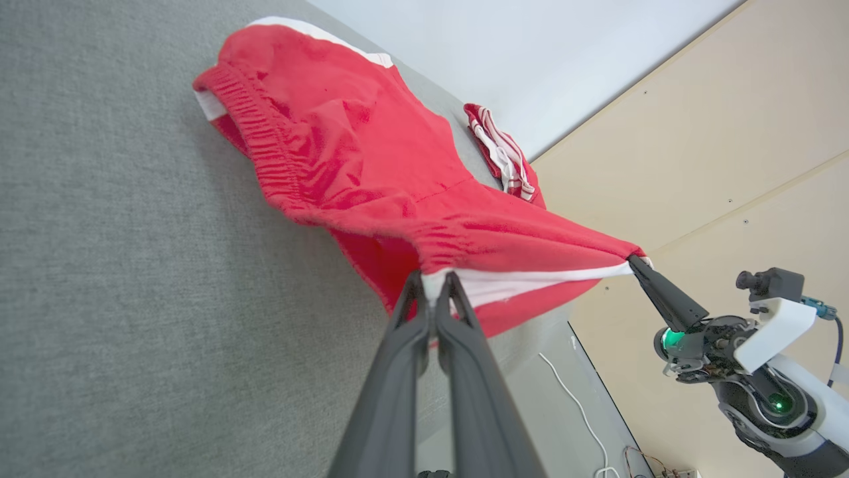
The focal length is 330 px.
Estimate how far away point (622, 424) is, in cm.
103.9
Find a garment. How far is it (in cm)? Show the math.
Position in the image: (505, 158)
Opposite edges: (488, 165), (519, 147)
Size in the image = sqrt((519 - 488)**2 + (165 - 147)**2) = 36 px
True size ~ 5.6 cm
Depth = focal length * true size / size in the image = 330 * 5.6 / 36 = 51.3 cm
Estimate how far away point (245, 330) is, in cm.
14.4
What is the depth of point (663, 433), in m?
1.029
